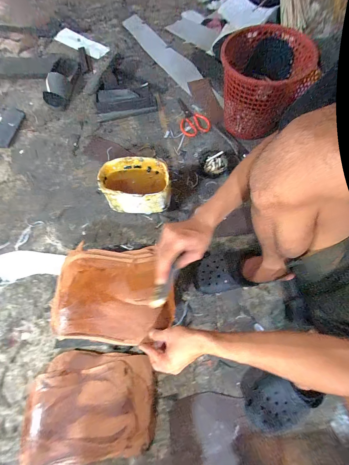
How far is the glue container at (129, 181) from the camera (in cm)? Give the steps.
Edge pixels: (97, 184), (170, 184)
Physical size ≈ 22.4 cm
Apparent size = 170 − 97 = 73 px
Focal length ≈ 220 px
Distance from the camera = focal length × physical size ÷ apparent size = 220 × 22.4 ÷ 73 = 67.5 cm
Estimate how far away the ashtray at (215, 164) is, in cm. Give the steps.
Edge pixels: (199, 165), (228, 164)
Physical size ≈ 10.3 cm
Apparent size = √((228 − 199)² + (165 − 164)²) = 29 px
Distance from the camera = focal length × physical size ÷ apparent size = 220 × 10.3 ÷ 29 = 78.1 cm
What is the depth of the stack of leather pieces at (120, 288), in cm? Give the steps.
Edge pixels: (51, 301), (174, 301)
Physical size ≈ 28.8 cm
Apparent size = 174 − 51 = 123 px
Distance from the camera = focal length × physical size ÷ apparent size = 220 × 28.8 ÷ 123 = 51.5 cm
